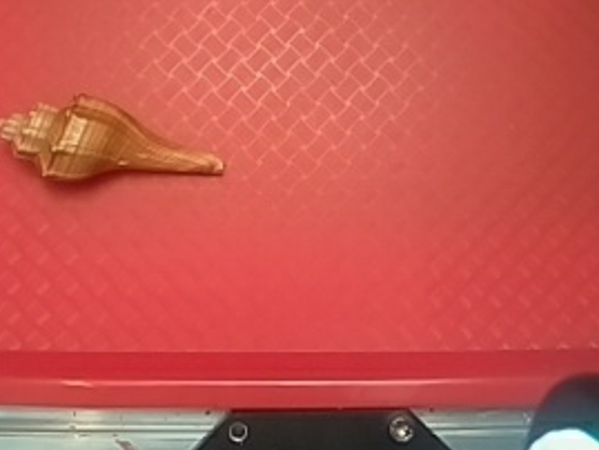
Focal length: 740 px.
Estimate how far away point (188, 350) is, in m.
0.284
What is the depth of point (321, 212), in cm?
28.7
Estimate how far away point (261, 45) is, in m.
0.294
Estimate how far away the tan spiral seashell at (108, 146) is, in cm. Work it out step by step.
Real span ~ 2.6 cm
Edge pixels: (107, 104), (110, 173)
Apparent span = sqrt((110 - 107)**2 + (173 - 104)**2) = 69 px
Distance from the camera = focal length * real span / apparent span = 740 * 2.6 / 69 = 27.9 cm
